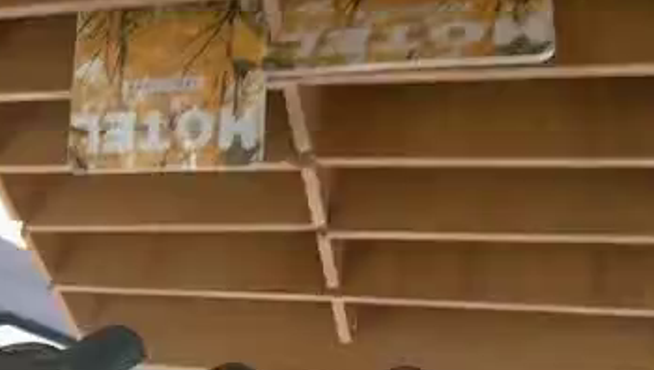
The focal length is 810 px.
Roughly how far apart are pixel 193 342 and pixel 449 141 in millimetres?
135

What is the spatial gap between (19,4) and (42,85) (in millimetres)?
28

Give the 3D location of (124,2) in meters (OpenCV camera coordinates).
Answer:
(-0.051, -0.045, 0.198)

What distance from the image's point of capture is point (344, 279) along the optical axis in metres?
0.258

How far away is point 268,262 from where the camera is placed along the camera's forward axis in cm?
27.1

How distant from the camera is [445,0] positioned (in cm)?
17.2

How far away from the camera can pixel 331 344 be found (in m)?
0.287

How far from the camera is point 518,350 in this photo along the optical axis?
27.3 centimetres

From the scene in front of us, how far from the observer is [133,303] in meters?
0.299

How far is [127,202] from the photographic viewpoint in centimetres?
25.6

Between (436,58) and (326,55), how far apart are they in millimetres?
22

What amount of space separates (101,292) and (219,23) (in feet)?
0.364

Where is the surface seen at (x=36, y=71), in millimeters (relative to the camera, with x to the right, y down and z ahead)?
(-84, -33, 226)

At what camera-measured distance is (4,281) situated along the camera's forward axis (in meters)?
3.023

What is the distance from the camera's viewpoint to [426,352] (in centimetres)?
27.8

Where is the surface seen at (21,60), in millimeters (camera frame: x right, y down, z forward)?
(-90, -36, 229)

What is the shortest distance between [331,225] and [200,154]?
53 millimetres
